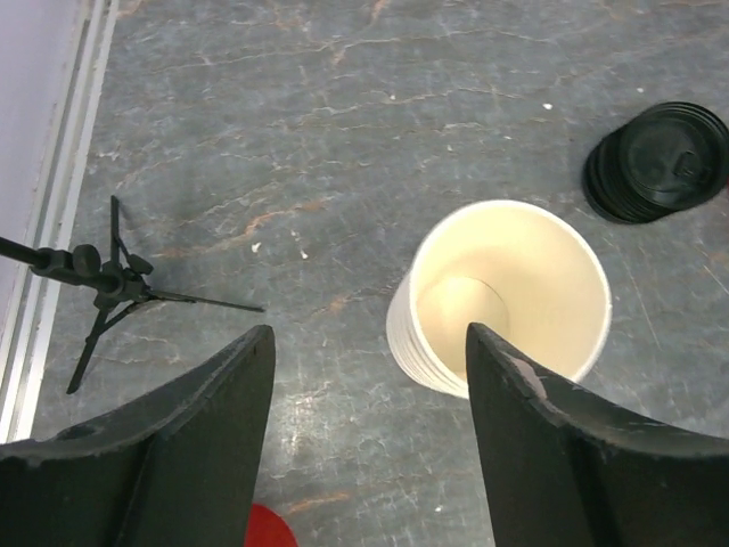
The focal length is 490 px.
[request] At what distance from the camera does the surface at <27, 415> appear?
A: 37.0 in B: 17.9 in
[reply] B
[request] Report the depth value at the surface at <518, 92>.
A: 46.0 in B: 30.1 in C: 19.7 in
[reply] C
[request] Could you check if the surface at <204, 298> is closer to the camera than 9 in?
A: No B: Yes
[reply] A
